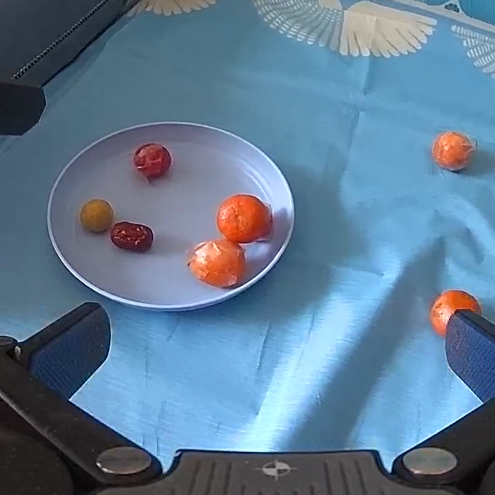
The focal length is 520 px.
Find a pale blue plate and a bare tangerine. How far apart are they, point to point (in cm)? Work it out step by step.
Pale blue plate: at (75, 272), depth ≈ 33.6 cm
Bare tangerine: at (243, 218), depth ≈ 36.7 cm
Offset in the image plane ≈ 12.1 cm
Depth offset = 36.7 - 33.6 = 3.1 cm
Straight-line distance = √(offset in the image plane² + depth offset²) = √(12.1² + 3.1²) = 12.5 cm
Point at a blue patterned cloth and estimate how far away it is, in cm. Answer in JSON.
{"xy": [353, 113], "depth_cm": 53.7}
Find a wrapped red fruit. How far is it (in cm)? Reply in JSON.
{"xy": [152, 161], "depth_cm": 42.8}
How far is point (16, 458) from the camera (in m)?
0.053
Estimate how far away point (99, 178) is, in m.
0.421
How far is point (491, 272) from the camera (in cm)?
40.5
